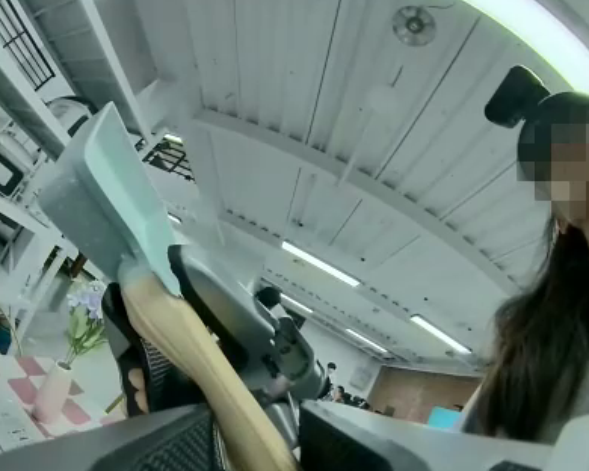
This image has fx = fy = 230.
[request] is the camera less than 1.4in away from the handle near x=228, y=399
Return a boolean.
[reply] false
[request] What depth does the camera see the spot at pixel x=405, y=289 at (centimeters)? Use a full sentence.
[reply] From where the picture was taken, the spot at pixel x=405, y=289 is about 332.7cm away.
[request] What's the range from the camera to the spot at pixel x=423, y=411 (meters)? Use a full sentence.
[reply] In camera coordinates, the spot at pixel x=423, y=411 has a depth of 3.658m.
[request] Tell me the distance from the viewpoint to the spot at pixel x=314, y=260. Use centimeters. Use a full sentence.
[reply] The spot at pixel x=314, y=260 appears at a camera distance of 315.4cm.
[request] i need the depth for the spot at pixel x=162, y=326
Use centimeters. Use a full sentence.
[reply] The spot at pixel x=162, y=326 is at a depth of 8.6cm.
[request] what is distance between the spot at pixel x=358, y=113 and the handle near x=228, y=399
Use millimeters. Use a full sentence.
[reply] The distance from the spot at pixel x=358, y=113 to the handle near x=228, y=399 is 2062mm.
